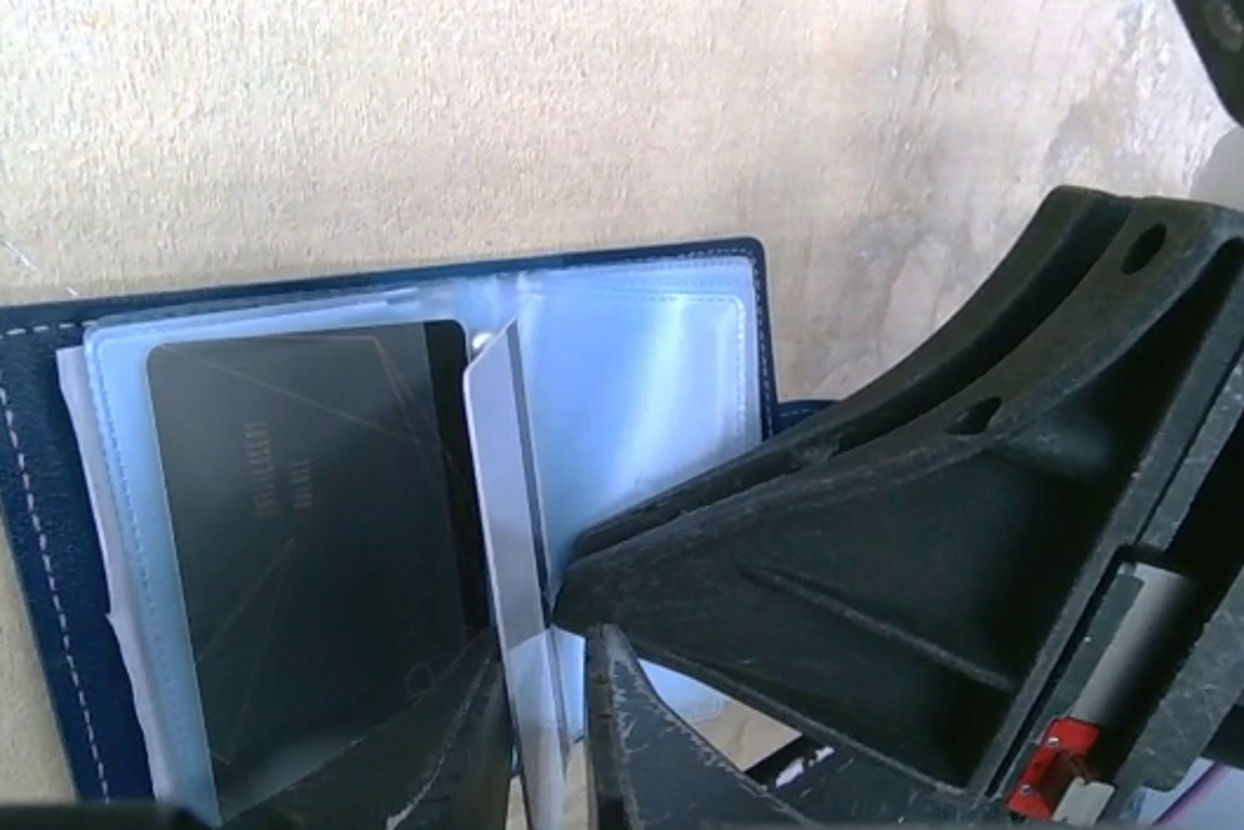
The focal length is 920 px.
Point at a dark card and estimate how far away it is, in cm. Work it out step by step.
Pixel: (313, 447)
Opposite edges: (182, 580), (480, 555)
Apparent span = √((480 - 182)² + (580 - 555)²) = 299 px
True span ≈ 5.1 cm
Depth = focal length × true span / apparent span = 920 × 5.1 / 299 = 15.7 cm
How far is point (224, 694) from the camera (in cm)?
14.1
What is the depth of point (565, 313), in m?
0.174
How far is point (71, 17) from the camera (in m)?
0.124
